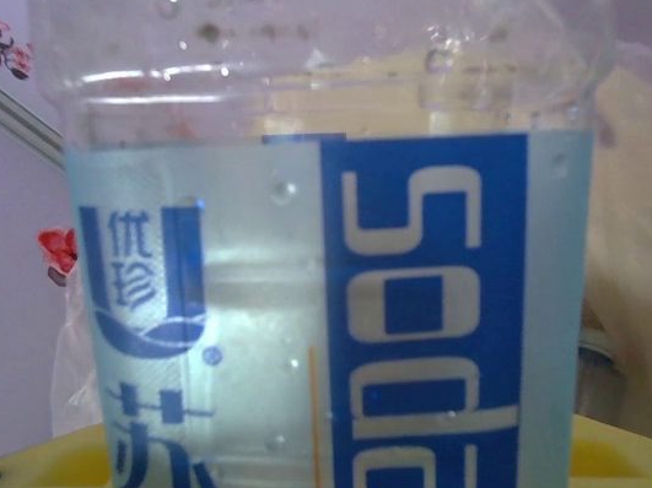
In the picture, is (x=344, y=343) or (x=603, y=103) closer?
(x=344, y=343)

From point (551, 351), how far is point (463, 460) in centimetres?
1.5

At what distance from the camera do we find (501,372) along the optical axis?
52 mm

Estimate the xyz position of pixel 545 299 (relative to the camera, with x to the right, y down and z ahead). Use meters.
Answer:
(0.024, 0.006, 0.051)

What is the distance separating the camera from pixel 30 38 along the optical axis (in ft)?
1.676

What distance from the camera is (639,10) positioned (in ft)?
0.947

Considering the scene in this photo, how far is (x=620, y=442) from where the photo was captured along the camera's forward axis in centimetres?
6.8

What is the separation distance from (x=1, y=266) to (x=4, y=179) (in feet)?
0.394

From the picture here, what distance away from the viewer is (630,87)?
16.8 centimetres

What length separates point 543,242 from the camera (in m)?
0.050

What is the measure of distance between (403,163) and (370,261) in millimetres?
11

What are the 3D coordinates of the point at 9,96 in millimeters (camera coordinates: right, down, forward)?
(-423, -197, 626)

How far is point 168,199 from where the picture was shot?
0.050m

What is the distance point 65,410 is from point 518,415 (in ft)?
0.794

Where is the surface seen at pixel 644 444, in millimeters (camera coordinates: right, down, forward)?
(45, 28, 67)

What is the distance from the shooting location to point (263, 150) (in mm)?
49

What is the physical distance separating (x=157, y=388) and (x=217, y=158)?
2.6 cm

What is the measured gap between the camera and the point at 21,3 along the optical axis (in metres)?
0.466

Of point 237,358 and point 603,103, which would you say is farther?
point 603,103
